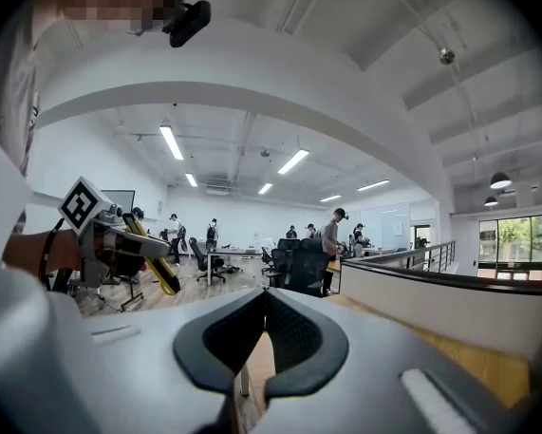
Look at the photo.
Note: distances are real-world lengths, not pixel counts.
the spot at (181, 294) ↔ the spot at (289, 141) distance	4.30 m
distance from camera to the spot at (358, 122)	1.14 m
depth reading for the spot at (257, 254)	3.21 m
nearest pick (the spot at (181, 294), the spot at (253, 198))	the spot at (181, 294)
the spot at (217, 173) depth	5.26 m
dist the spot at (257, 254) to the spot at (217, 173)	3.72 m
